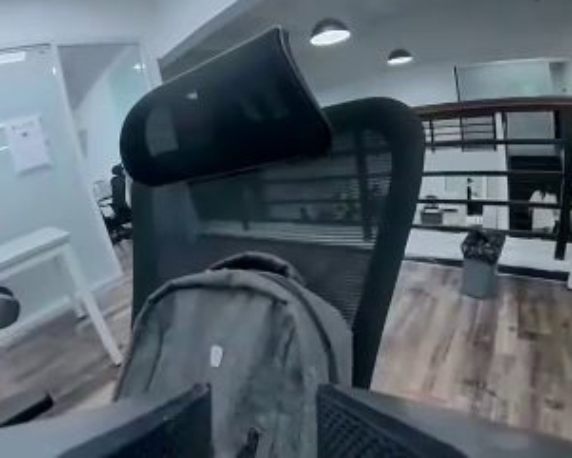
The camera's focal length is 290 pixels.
Can you tell how far the backpack at 227,344 is from the camera? Tell me briefly.
0.28 meters or so.
Range to pixel 274,40? Tell me briefly.
Roughly 0.29 meters from the viewpoint.
For my depth test, please say which of pixel 31,274 and pixel 438,84 is the farther object. Answer in a sentence.
Pixel 438,84 is more distant.
Distance of pixel 101,221 from the lens? Tell me briefly.
Estimated at 2.49 meters.
Is it pixel 474,86 or pixel 143,18 that's farther from the camera? Answer in a sentence.
Pixel 474,86 is farther.
